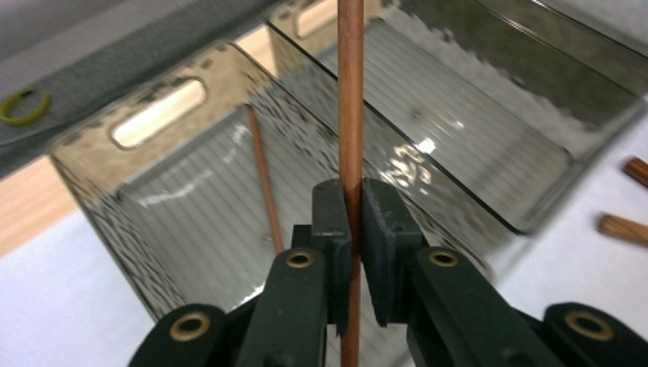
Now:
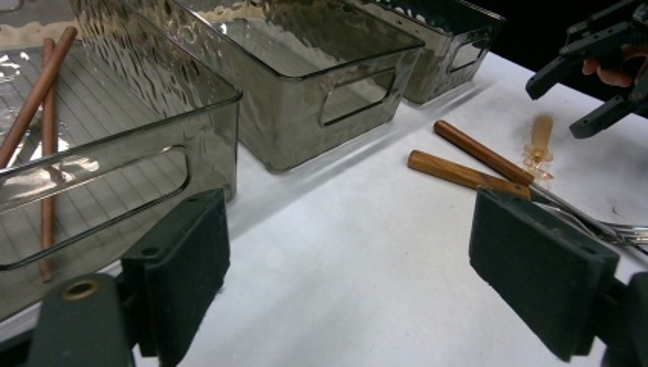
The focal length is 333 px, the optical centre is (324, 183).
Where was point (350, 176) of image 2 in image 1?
[541, 253]
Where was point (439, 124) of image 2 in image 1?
[633, 166]
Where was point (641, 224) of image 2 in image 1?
out of view
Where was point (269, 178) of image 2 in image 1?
hidden
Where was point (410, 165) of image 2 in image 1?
[601, 231]
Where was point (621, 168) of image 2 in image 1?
out of view
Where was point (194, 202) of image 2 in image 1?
on the gripper
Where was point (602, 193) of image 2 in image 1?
out of view
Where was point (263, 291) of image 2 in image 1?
out of view
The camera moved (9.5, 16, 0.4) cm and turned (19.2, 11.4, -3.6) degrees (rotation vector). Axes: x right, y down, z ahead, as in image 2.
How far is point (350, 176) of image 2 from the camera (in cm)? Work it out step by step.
Match in image 1: (541, 253)
Lens distortion: small
With the camera's turn undone = (541, 253) rotated by (-19.2, -11.4, 3.6) degrees = (470, 381)
Shift in y = 381 − 176 = 205 px
Pixels from centre = 381 − 183 = 198 px
Depth = (focal length × move down − pixels from centre × move ahead) ÷ shift = (333 × 16 − 198 × 0.4) ÷ 205 = (5328 − 79.2) ÷ 205 = 5248.8 ÷ 205 = 25.6 cm
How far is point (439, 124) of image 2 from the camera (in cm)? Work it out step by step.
Match in image 1: (633, 166)
Lens distortion: small
With the camera's turn undone = (633, 166) rotated by (-19.2, -11.4, 3.6) degrees = (535, 291)
Shift in y = 291 − 124 = 167 px
Pixels from centre = 291 − 183 = 108 px
Depth = (focal length × move down − pixels from centre × move ahead) ÷ shift = (333 × 16 − 108 × 0.4) ÷ 167 = (5328 − 43.2) ÷ 167 = 5284.8 ÷ 167 = 31.6 cm
